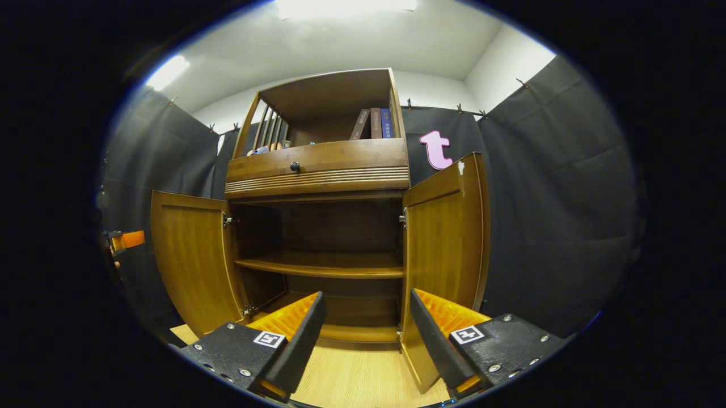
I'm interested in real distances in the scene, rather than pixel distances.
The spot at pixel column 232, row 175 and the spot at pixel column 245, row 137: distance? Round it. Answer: ~0.21 metres
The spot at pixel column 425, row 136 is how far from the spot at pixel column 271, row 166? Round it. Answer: ~0.92 metres
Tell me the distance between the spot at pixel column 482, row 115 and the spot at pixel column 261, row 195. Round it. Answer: ~1.55 metres
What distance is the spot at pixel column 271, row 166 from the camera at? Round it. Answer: ~0.47 metres
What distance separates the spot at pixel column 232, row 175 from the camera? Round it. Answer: ~0.47 metres
